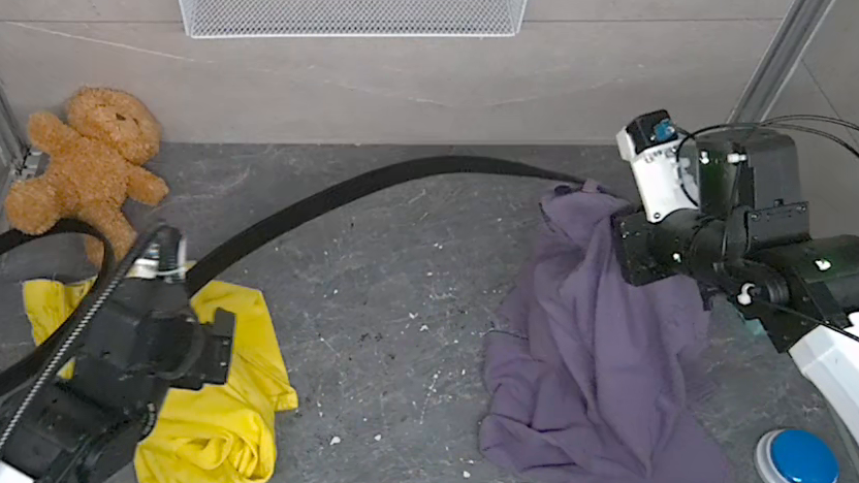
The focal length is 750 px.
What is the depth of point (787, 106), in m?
1.164
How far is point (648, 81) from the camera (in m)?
1.175
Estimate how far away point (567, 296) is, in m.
0.794
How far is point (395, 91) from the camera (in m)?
1.184
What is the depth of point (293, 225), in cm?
98.8
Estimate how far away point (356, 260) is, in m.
1.095
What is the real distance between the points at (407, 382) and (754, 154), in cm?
55.1
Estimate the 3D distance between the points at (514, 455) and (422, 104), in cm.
56.3
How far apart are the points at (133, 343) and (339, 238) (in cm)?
59.6
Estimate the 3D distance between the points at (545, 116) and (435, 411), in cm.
53.8
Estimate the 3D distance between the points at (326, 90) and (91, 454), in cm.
78.1
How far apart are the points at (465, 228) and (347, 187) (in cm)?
25.1
